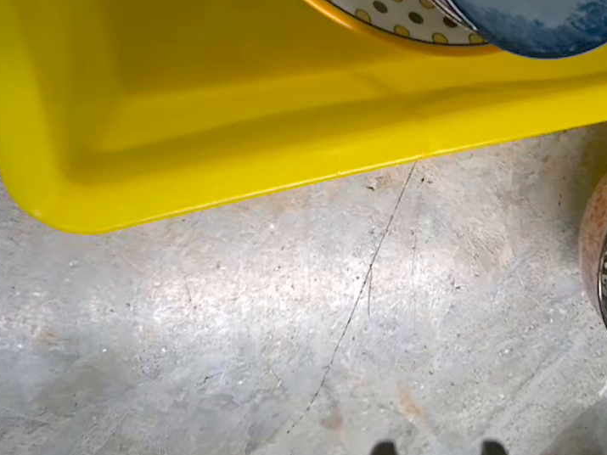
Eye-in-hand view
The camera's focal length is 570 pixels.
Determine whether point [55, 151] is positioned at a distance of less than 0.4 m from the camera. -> yes
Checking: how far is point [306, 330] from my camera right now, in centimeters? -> 29.8 cm
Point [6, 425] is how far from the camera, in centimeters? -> 28.7 cm
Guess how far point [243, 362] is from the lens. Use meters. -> 0.298 m
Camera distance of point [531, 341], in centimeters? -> 32.9 cm
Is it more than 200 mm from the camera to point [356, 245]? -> yes
